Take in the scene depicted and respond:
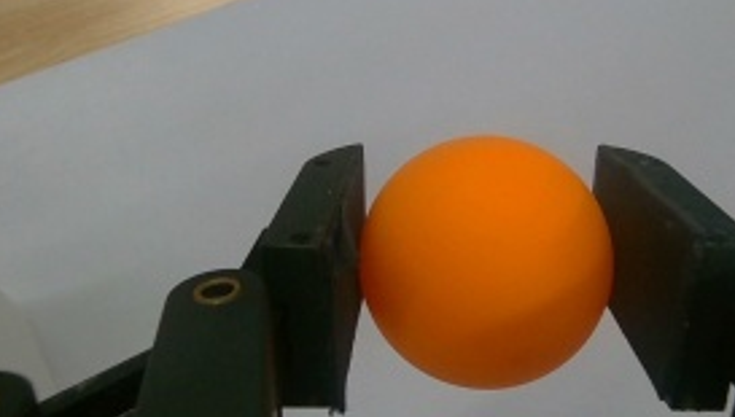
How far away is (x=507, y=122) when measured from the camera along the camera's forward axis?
0.957 ft

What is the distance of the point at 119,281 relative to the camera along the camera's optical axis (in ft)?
0.82

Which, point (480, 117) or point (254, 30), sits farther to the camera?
point (254, 30)

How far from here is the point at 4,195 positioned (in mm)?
267

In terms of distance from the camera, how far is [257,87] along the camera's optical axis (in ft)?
0.97

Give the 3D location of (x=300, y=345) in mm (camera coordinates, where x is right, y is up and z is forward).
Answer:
(-9, -19, 81)

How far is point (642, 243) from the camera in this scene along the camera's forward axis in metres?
0.08

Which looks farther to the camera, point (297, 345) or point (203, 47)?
point (203, 47)

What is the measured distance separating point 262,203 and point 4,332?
106 millimetres

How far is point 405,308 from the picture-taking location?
9.0 centimetres

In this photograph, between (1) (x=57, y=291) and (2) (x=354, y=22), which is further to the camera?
(2) (x=354, y=22)

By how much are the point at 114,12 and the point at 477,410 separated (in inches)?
11.59

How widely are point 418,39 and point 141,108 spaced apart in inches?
5.74

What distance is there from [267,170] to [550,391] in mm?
155

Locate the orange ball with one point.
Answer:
(488, 262)

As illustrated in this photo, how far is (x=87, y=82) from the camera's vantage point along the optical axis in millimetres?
296

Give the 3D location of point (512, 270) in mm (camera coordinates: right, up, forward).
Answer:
(21, -9, 84)

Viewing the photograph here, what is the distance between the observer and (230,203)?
0.872 feet
